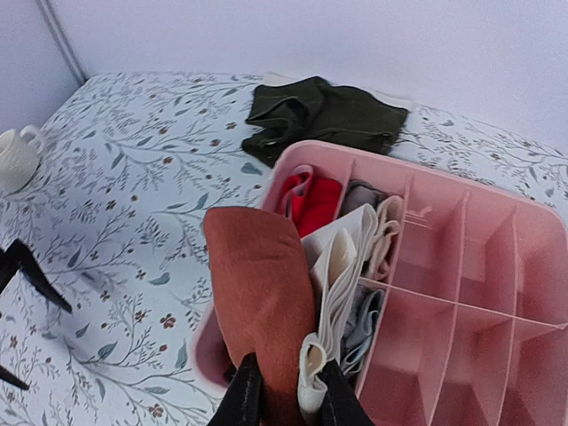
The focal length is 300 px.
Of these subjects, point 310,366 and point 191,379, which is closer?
point 310,366

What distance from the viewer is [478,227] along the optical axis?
287mm

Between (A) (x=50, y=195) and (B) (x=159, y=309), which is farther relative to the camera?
(A) (x=50, y=195)

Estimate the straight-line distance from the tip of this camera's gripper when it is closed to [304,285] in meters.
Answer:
0.028

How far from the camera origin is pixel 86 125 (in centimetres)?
50.1

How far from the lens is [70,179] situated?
16.49 inches

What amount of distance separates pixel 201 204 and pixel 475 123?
0.438m

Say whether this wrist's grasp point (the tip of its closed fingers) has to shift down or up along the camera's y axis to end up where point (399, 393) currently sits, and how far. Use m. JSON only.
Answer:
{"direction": "down", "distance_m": 0.115}

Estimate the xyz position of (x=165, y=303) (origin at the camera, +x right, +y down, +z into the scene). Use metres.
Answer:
(-0.128, 0.100, 0.296)

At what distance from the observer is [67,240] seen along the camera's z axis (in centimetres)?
35.1

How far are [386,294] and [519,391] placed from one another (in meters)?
0.200

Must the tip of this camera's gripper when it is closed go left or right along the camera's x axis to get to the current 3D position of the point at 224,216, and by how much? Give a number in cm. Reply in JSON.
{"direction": "left", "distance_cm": 2.4}

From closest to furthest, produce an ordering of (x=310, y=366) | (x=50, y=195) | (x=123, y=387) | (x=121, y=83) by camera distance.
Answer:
1. (x=310, y=366)
2. (x=123, y=387)
3. (x=50, y=195)
4. (x=121, y=83)

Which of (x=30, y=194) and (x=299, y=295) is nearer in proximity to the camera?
(x=299, y=295)

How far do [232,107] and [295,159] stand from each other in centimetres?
23.0

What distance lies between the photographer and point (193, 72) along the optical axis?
1.818ft

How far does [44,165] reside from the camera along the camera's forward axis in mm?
451

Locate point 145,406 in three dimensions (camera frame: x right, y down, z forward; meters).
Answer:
(-0.140, 0.194, 0.235)

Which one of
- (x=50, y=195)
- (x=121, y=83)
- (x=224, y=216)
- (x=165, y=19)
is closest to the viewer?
(x=224, y=216)

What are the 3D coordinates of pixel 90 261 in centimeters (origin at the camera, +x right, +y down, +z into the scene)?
(-25.0, 6.5, 33.1)

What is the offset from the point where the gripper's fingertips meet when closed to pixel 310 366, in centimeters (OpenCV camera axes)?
(0.6, -0.8, -1.6)

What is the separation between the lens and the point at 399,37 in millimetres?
370

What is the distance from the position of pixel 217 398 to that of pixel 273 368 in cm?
21.4

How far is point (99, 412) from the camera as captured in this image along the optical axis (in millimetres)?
228

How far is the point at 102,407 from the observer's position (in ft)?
0.758

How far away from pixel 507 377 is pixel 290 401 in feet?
0.695

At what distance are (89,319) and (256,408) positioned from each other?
0.322 meters
